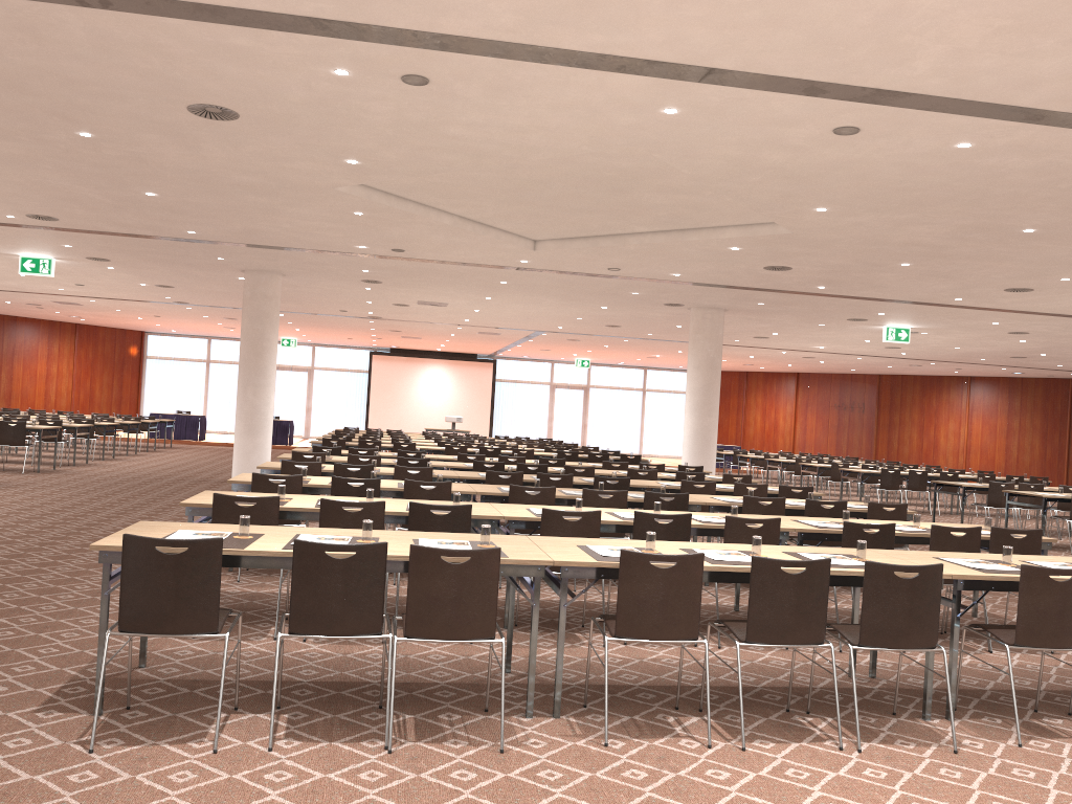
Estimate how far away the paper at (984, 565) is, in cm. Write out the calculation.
Opposite edges: (942, 560), (1020, 569)
Physical size: about 48.0 cm
Size in the image = sqrt((1020 - 942)^2 + (569 - 560)^2) = 79 px
Focal length: about 930 px
Distance from the camera = focal length * physical size / size in the image = 930 * 48.0 / 79 = 565.1 cm
